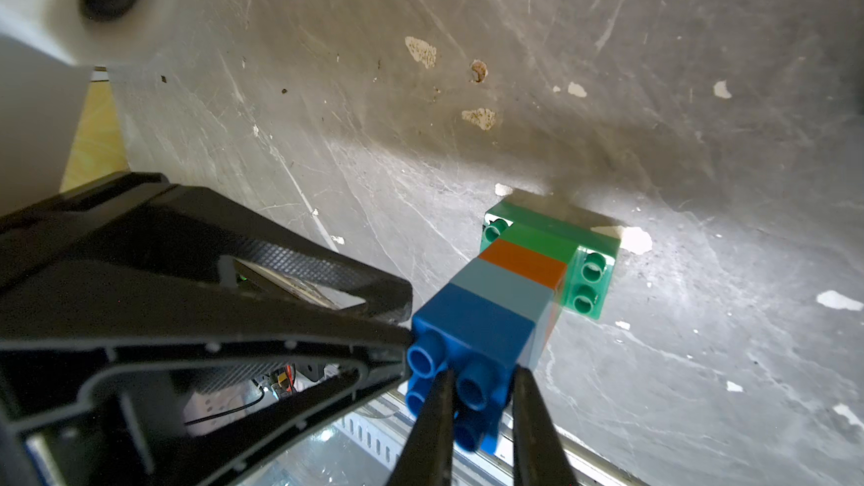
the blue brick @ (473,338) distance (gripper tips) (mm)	15
